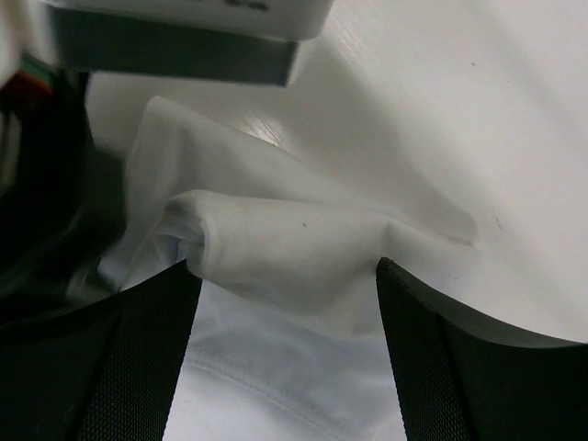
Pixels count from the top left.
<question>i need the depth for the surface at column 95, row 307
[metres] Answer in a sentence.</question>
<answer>The camera is separated from the surface at column 95, row 307 by 0.091 metres.</answer>
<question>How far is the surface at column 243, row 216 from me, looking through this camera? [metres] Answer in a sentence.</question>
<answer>The surface at column 243, row 216 has a depth from the camera of 0.129 metres.</answer>
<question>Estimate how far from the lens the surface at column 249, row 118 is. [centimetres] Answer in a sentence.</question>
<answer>Relative to the camera, the surface at column 249, row 118 sits at a depth of 17.0 centimetres.</answer>
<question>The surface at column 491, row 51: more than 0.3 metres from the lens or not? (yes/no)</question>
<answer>no</answer>
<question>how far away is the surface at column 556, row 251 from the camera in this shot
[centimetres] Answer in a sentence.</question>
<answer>From where the picture was taken, the surface at column 556, row 251 is about 18.3 centimetres away.</answer>
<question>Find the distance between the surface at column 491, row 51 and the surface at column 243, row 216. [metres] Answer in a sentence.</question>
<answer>The direct distance between the surface at column 491, row 51 and the surface at column 243, row 216 works out to 0.135 metres.</answer>
